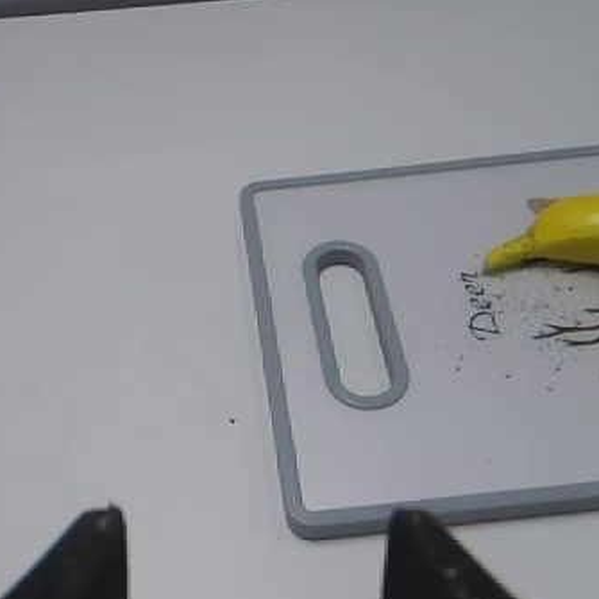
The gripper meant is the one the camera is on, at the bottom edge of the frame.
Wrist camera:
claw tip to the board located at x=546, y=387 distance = 32.3 cm
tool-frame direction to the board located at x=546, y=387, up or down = down
